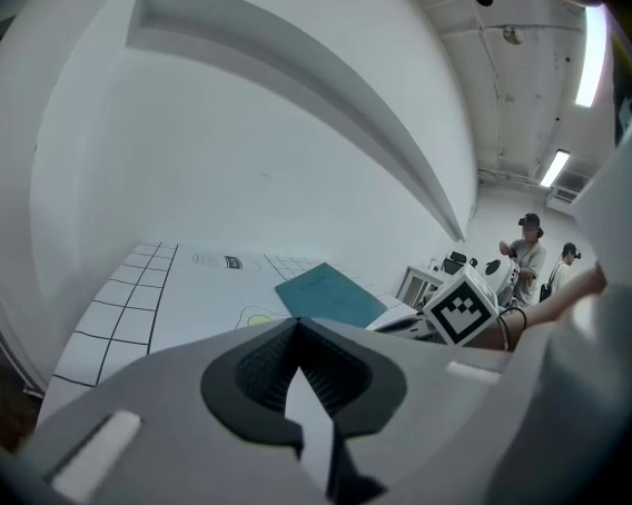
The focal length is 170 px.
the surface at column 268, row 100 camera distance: 41 centimeters.
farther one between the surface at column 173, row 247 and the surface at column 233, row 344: The surface at column 173, row 247.
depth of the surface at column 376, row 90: 46 centimeters.
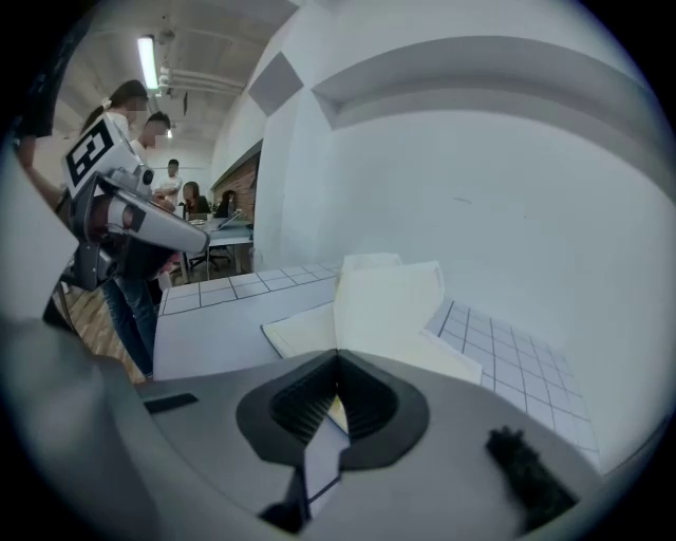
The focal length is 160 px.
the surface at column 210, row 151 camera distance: 273 centimeters.
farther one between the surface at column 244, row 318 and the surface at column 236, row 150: The surface at column 236, row 150.
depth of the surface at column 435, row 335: 26 centimeters.
